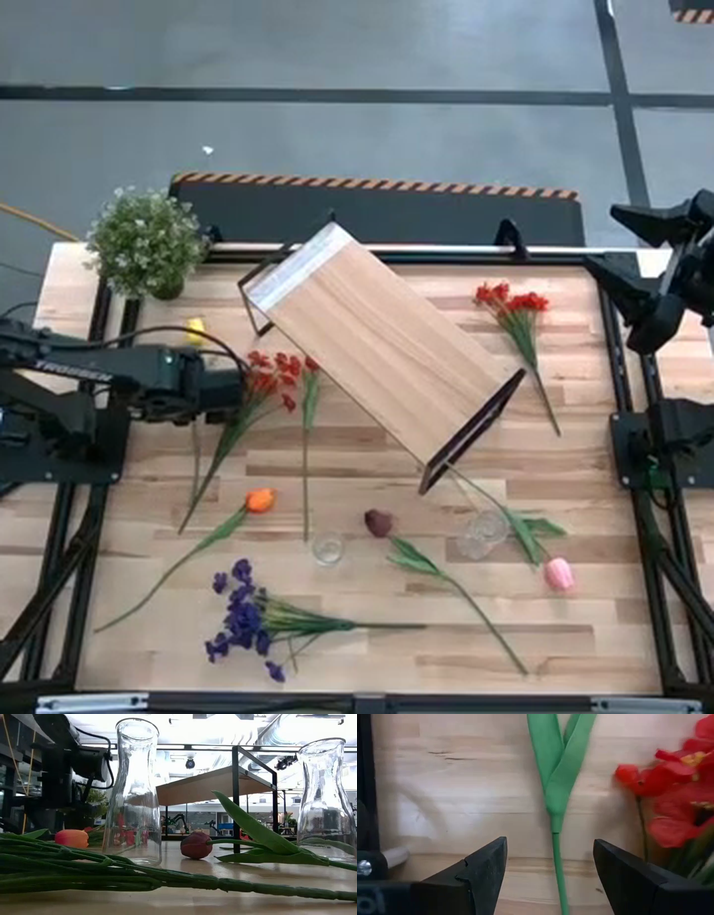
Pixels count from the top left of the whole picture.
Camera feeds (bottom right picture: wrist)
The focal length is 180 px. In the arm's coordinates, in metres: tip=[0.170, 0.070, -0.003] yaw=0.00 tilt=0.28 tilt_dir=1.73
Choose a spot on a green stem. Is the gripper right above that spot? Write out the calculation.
Green stem: at (557, 860)
Where the gripper would land: (553, 846)
Gap right in the picture ≈ 0.003 m
Gap up in the picture ≈ -0.008 m
Picture right, in the arm's axes = (cos(yaw), sin(yaw)) = (cos(0.00), sin(0.00)) = (1.000, 0.000)
Picture up, in the arm's axes = (-sin(yaw), cos(yaw)) = (0.000, 1.000)
Move = gap right * picture right + gap up * picture up = 0.003 * (1.000, 0.000) + (-0.008) * (0.000, 1.000) = (0.003, -0.008) m
Target = tip + move = (0.170, 0.070) + (0.003, -0.008) = (0.173, 0.062) m
Length of the move = sqrt(0.003^2 + (-0.008)^2) = 0.009 m
Lined up (within 0.02 m)? 0.009 < 0.02, so yes
